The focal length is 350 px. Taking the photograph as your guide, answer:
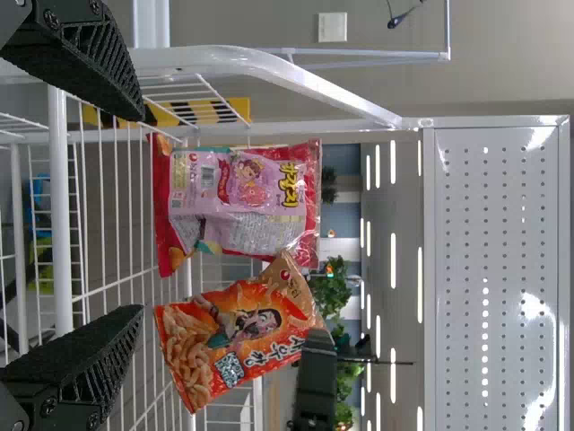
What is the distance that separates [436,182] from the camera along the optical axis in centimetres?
48.2

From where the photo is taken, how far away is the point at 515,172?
1.550ft

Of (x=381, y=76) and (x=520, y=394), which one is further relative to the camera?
(x=381, y=76)

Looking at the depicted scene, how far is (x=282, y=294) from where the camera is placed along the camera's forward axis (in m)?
0.446

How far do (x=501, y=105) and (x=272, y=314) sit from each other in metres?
1.447

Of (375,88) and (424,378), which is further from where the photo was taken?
(375,88)

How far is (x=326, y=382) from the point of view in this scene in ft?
0.949

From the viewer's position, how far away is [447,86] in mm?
1426

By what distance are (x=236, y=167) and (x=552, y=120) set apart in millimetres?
426

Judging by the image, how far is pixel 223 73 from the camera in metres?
0.263

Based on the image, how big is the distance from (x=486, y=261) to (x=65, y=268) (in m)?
0.492

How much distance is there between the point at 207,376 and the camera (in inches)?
17.94

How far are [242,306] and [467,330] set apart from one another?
12.32 inches

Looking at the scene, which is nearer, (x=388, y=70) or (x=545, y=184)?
(x=545, y=184)

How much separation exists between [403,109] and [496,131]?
1054 mm

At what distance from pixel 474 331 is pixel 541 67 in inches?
54.61

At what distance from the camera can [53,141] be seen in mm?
262

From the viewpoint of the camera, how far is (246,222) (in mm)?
429

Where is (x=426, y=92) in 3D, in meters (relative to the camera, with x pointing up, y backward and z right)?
(0.492, -1.436, 0.574)

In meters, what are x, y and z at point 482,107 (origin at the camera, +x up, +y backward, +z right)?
(0.431, -1.439, 0.810)

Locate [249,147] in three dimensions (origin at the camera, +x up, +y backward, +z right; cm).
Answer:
(8.9, -48.7, -5.0)
